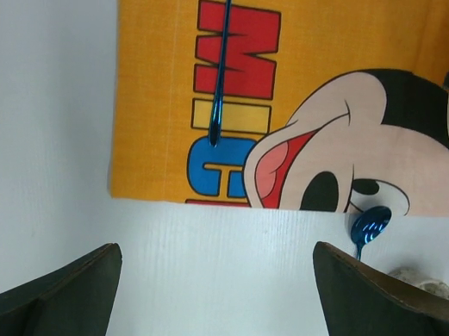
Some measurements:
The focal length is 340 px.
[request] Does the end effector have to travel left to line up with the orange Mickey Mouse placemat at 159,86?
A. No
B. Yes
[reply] B
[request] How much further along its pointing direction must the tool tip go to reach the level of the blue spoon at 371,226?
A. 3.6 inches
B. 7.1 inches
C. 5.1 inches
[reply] C
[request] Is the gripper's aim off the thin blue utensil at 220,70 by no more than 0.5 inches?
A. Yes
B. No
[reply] B
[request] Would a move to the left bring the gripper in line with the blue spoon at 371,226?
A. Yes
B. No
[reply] B
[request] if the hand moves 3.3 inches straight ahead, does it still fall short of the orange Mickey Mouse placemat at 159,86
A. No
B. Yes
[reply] B
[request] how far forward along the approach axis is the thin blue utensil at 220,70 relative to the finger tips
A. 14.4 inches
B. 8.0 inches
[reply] B
